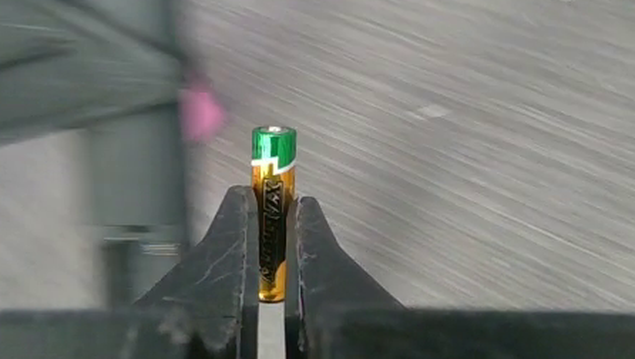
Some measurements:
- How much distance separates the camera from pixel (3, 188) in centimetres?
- 54.9 cm
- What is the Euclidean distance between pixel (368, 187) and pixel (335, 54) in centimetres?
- 11.5 cm
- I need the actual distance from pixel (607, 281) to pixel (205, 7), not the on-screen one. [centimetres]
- 38.5 cm
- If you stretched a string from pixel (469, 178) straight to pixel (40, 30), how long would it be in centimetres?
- 29.3 cm
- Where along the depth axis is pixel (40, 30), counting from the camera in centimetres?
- 17.1 cm
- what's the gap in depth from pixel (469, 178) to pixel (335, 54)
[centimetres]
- 7.3 cm
